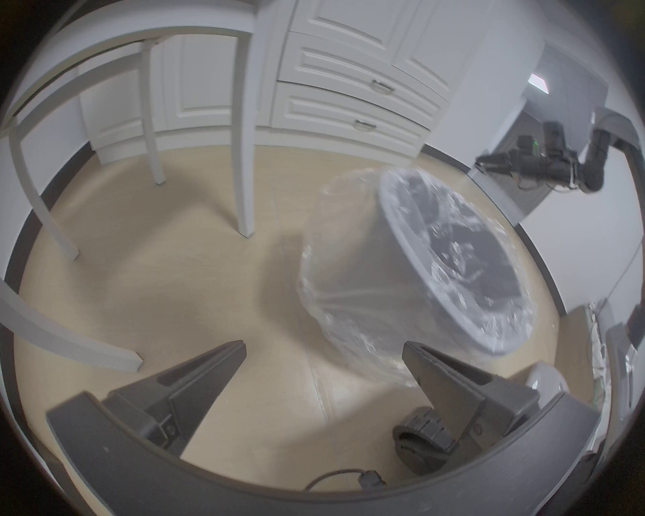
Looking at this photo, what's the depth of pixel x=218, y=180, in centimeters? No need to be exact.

Roughly 44 centimeters.

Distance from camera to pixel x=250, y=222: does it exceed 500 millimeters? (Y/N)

N.

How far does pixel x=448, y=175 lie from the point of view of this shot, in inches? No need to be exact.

Roughly 49 inches.

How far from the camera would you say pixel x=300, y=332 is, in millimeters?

Roughly 285 millimeters.

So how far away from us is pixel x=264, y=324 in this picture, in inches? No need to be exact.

Roughly 11 inches.

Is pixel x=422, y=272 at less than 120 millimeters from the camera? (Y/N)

Y.

